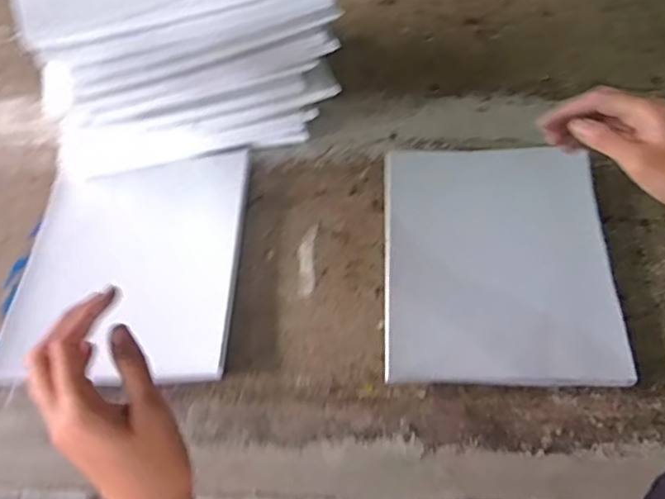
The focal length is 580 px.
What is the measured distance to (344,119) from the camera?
2.353ft

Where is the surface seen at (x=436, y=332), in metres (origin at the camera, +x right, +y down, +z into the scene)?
(0.100, 0.079, 0.548)

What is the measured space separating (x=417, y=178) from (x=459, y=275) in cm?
12.9

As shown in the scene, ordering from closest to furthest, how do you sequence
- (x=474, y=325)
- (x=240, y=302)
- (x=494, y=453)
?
(x=494, y=453), (x=474, y=325), (x=240, y=302)

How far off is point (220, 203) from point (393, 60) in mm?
309

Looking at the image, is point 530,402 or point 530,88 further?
point 530,88

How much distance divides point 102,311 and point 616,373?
1.424 feet

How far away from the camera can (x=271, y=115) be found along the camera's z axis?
0.658 meters

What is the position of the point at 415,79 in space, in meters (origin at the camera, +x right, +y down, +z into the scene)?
(0.108, -0.221, 0.751)

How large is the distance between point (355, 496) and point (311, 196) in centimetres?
32.4

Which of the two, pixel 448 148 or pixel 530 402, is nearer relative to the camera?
pixel 530 402

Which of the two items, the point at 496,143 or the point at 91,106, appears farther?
the point at 496,143

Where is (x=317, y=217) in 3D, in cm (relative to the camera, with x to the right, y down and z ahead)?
(-1.6, -3.5, 64.3)

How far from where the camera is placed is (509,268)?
57.8cm

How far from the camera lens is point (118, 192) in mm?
667

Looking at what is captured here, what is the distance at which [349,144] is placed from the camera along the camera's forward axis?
699 mm

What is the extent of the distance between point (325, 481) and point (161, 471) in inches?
8.52

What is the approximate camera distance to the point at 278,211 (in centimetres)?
66.1

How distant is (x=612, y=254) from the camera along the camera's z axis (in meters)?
0.577

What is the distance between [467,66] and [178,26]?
0.376 metres

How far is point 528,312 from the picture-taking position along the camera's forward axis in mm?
552

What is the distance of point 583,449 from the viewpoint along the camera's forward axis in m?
0.492

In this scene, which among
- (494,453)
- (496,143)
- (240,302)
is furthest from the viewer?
(496,143)
